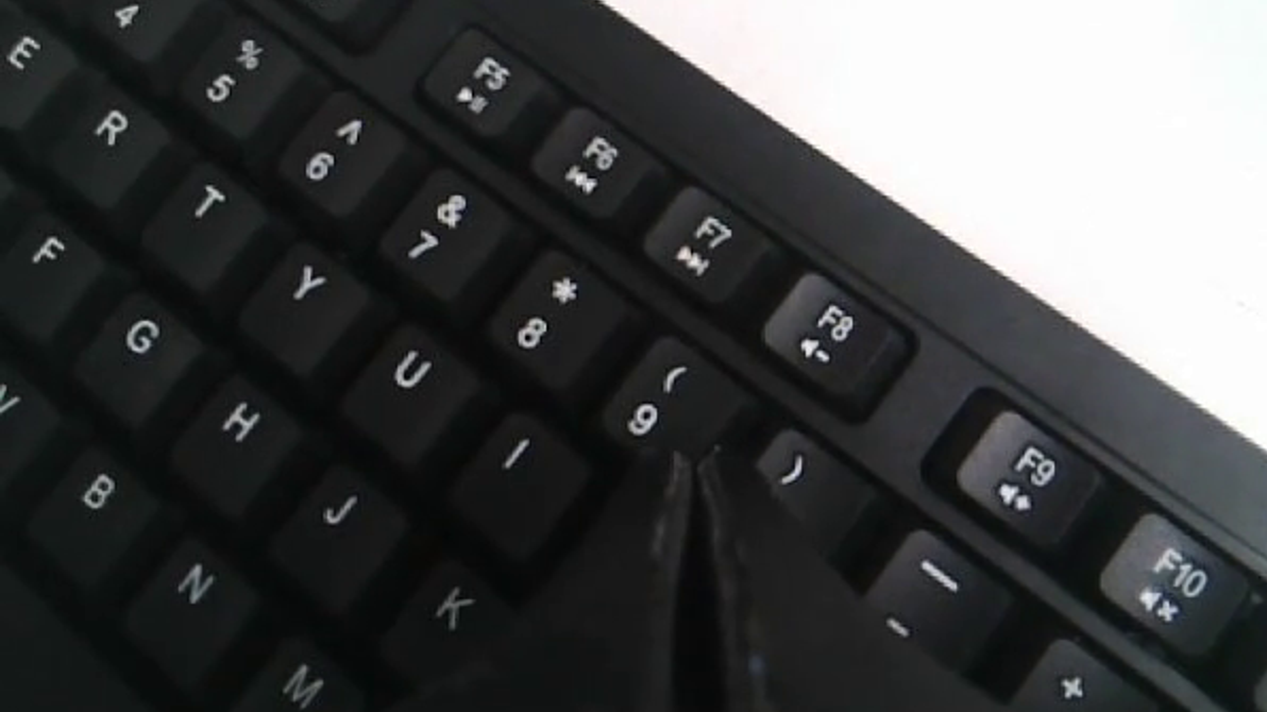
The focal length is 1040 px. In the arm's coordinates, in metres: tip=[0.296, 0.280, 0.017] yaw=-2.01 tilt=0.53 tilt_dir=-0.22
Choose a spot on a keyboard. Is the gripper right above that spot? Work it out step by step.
Keyboard: at (385, 245)
Going straight down, the gripper lands at: (697, 577)
Gap right in the image ≈ -0.041 m
Gap up in the image ≈ 0.041 m
Image right, in the arm's axes = (cos(yaw), sin(yaw)) = (cos(-2.01), sin(-2.01)) = (-0.425, -0.905)
Image up, in the arm's axes = (-sin(yaw), cos(yaw)) = (0.905, -0.425)
Move = gap right × image right + gap up × image up = -0.041 × (-0.425, -0.905) + 0.041 × (0.905, -0.425) = (0.055, 0.020) m
New position = tip + move = (0.296, 0.280) + (0.055, 0.020) = (0.351, 0.300) m
Distance to move = √(0.055² + 0.020²) = 0.059 m
Lined up (within 0.02 m)? 0.059 ≥ 0.02, so no
